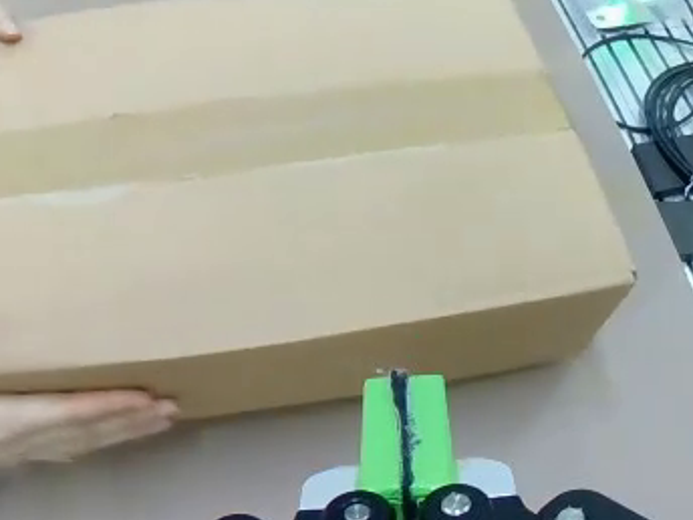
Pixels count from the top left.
Operator: What is the distance between the camera and the surface at (609, 518)? Answer in centimeters. Number only.
Robot: 9.8
Operator: Tell me if the surface at (605, 440) is farther away than the surface at (407, 488). Write 1 for yes and 0 for no.
Robot: 1
Operator: what is distance of the surface at (436, 394) to the camera
Answer in centimeters. Number only.
Robot: 13.9
Operator: Judging from the image, how far is the surface at (436, 394) from the surface at (605, 440)? Answer in centimeters. Number only.
Robot: 33.9
Operator: Quick one: the surface at (144, 456) nearer the lens than the surface at (67, 317)? Write 1 for yes and 0 for no.
Robot: 0
Operator: Tell me how far into the scene the surface at (534, 482) sits, measured from the camera. Answer in centimeters. Number only.
Robot: 42.3
Operator: Please compute the straight-line distance between the surface at (407, 488) and the surface at (67, 317). Answer in centimeters. Number only.
Robot: 28.2
